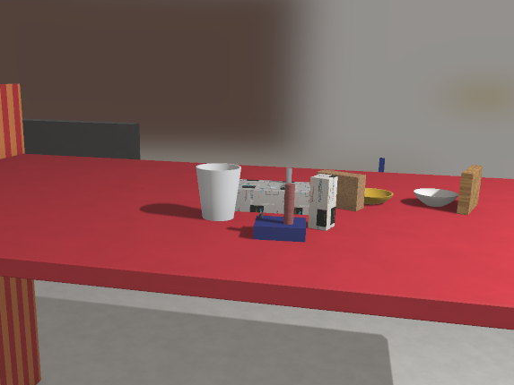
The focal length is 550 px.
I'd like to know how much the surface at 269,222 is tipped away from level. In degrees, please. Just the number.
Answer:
1
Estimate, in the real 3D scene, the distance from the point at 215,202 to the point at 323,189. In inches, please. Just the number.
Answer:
7.3
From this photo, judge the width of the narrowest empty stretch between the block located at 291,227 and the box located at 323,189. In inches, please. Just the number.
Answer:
0.7
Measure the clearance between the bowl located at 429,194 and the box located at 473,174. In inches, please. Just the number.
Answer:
0.4
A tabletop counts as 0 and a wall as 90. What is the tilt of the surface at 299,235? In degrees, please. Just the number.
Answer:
90
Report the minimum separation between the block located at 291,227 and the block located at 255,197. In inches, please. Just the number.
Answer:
4.2
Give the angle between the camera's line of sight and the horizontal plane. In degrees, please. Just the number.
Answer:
12
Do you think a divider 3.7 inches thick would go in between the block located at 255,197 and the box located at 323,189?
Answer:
No
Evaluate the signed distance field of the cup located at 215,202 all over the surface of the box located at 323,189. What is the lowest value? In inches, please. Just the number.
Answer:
4.9
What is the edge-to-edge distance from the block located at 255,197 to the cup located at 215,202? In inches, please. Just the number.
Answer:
0.7
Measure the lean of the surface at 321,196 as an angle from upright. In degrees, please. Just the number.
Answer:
0
